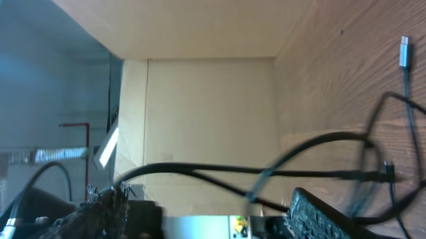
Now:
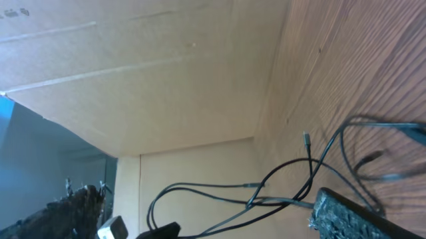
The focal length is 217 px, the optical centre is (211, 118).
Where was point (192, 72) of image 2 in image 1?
out of view
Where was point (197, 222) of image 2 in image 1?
[202, 135]
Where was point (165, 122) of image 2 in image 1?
[181, 20]
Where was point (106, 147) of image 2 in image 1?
[111, 44]
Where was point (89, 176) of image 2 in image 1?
[94, 80]
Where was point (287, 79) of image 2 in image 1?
out of view
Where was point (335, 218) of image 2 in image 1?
on the gripper
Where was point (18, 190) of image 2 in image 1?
[24, 83]
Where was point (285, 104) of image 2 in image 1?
[345, 9]
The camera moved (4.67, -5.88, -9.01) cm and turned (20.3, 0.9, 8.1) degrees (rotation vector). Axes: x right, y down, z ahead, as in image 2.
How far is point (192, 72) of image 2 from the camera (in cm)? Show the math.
Same point in image 1: out of view, so can't triangulate
Estimated depth: about 63.2 cm
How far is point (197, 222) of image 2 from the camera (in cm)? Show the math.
Same point in image 1: (202, 135)
Lens distortion: small
With the camera's turn undone = (202, 135) rotated by (-20.3, -0.9, -8.1) degrees = (206, 219)
Shift in x = 206 - 197 = 9 px, too small to triangulate
Estimated depth: about 109.0 cm
